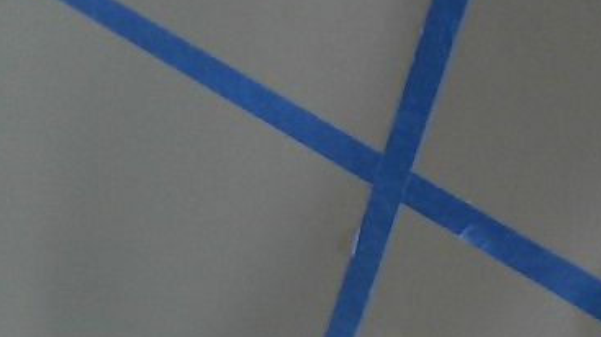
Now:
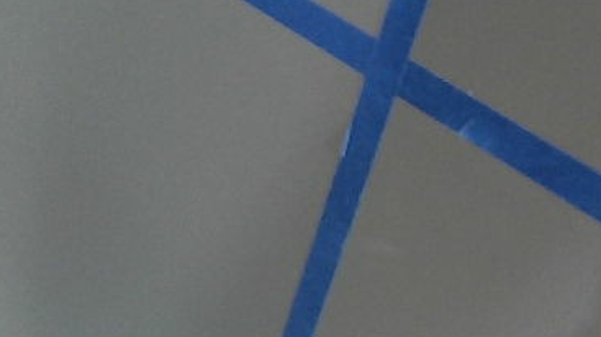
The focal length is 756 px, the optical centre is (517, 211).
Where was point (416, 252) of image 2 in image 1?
out of view
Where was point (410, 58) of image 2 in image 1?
[413, 170]
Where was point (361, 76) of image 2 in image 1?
[368, 185]
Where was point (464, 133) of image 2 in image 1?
[464, 236]
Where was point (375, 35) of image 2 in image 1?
[381, 150]
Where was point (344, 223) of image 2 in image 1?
[355, 315]
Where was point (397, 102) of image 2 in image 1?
[402, 208]
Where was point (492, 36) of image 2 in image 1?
[486, 154]
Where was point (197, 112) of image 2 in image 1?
[214, 215]
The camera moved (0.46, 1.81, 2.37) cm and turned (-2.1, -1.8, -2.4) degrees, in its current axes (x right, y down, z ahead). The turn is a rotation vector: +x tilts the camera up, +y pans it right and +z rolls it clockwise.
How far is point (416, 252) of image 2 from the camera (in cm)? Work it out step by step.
In image 1: out of view, so can't triangulate
Depth: about 20.3 cm
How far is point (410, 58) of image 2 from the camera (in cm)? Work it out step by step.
In image 1: (413, 170)
Lens distortion: small
With the camera's turn undone = (413, 170) rotated by (2.1, 1.8, 2.4) degrees = (439, 139)
Shift in y = 139 - 58 = 81 px
Pixels from centre = 139 - 211 = -72 px
Depth = (focal length * move down - pixels from centre * move ahead) / shift = (756 * 1.81 - (-72) * 2.37) / 81 = (1368.36 - (-170.64)) / 81 = 1539 / 81 = 19.0 cm
